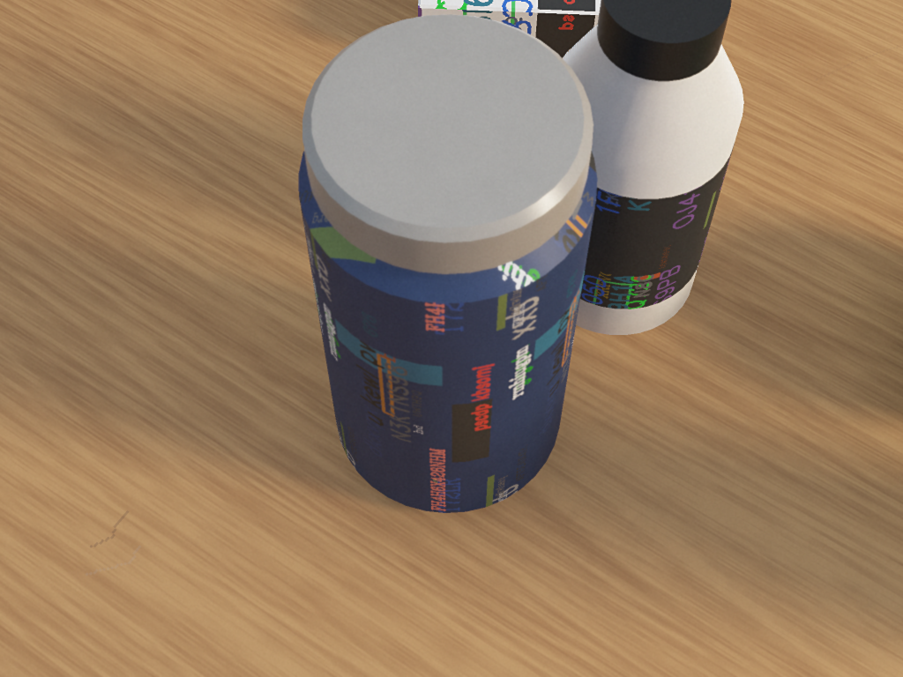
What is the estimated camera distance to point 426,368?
29.2 cm

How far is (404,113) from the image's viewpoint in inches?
10.49

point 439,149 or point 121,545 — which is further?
point 121,545

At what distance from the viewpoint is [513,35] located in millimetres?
277

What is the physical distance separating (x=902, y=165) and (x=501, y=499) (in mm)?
178

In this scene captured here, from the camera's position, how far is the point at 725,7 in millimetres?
307

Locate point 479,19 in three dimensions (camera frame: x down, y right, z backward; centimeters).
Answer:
(-6.7, 0.6, -27.9)

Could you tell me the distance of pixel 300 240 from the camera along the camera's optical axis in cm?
41.3

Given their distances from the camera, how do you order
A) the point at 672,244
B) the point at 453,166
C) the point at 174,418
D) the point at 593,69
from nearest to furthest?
1. the point at 453,166
2. the point at 593,69
3. the point at 672,244
4. the point at 174,418

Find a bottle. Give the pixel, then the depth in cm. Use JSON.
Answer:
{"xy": [653, 153], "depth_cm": 32.5}

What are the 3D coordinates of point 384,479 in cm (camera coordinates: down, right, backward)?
(3.7, -1.8, -35.4)

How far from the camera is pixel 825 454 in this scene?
0.38m

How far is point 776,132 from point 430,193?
213 millimetres

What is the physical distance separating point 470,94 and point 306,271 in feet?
0.49

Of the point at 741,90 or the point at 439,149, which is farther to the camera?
the point at 741,90

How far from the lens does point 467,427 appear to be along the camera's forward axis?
0.32 metres

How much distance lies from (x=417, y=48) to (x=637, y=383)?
5.82 inches

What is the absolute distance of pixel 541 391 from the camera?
320 mm
